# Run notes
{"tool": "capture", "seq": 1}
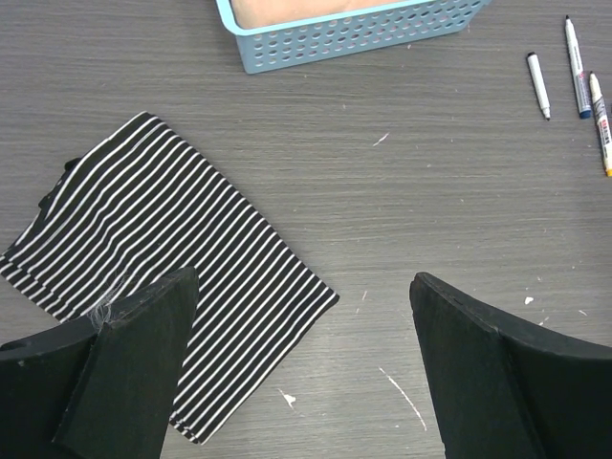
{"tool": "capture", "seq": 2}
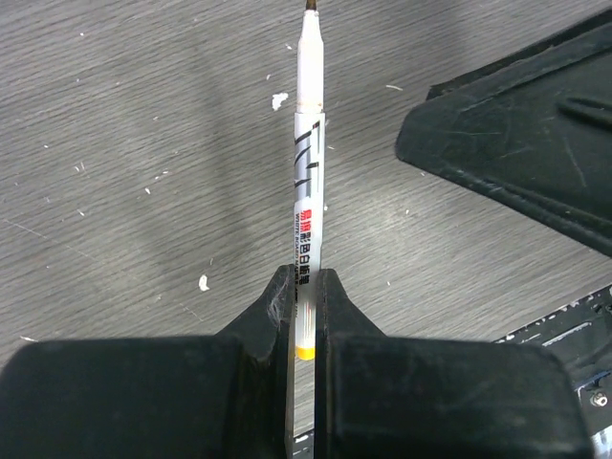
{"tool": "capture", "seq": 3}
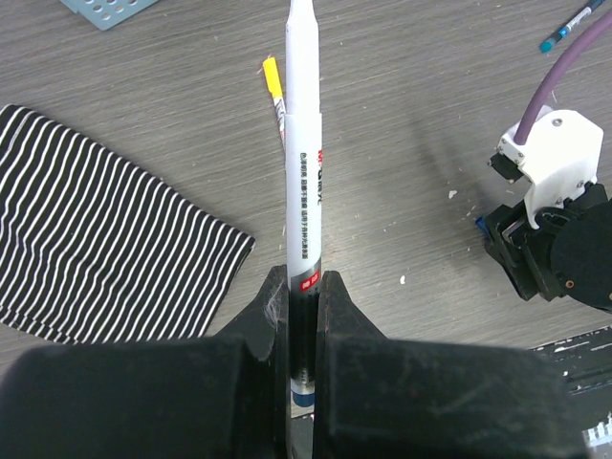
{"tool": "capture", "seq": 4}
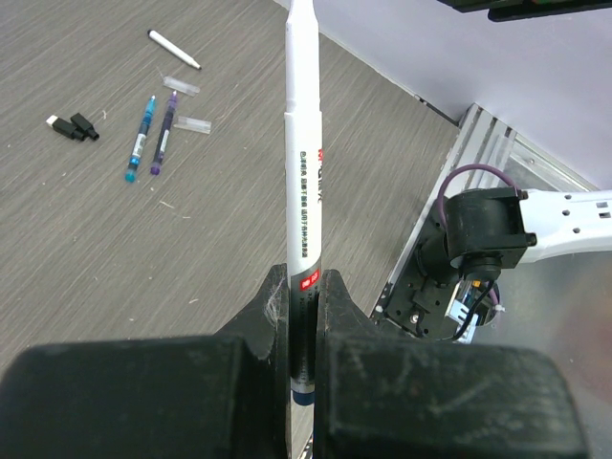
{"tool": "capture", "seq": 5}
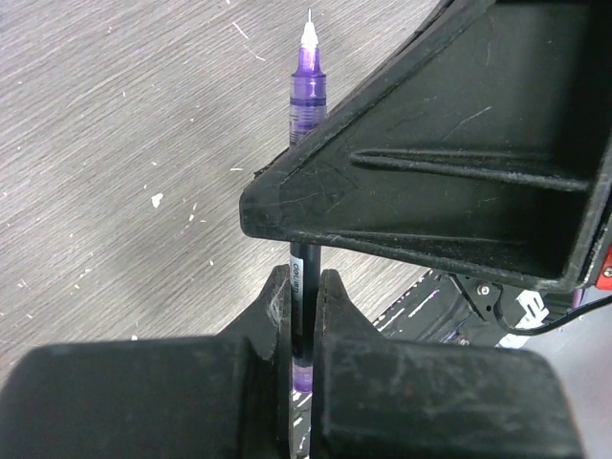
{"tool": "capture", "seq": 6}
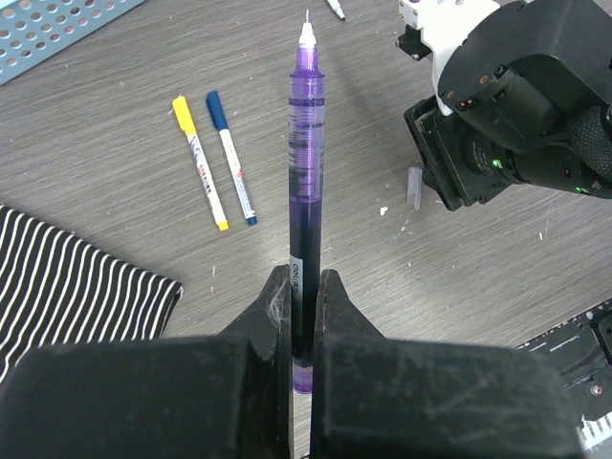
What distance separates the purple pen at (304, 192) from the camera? 102 mm
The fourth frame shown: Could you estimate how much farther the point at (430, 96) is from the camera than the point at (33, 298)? 309 mm
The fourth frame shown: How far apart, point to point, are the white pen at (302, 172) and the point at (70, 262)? 363 mm
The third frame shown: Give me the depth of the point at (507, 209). 297 mm
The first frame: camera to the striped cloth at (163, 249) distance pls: 370 mm
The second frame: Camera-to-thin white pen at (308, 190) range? 127 mm
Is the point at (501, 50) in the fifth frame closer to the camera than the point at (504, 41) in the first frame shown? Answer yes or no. Yes
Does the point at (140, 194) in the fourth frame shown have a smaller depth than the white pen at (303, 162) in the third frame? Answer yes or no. No
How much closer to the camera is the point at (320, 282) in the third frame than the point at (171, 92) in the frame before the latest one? 170 mm
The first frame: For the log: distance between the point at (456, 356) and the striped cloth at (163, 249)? 324 mm
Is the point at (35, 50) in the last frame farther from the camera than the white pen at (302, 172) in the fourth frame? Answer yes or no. Yes
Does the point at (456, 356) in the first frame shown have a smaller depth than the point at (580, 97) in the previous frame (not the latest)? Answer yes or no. No
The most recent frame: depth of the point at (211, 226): 372 mm
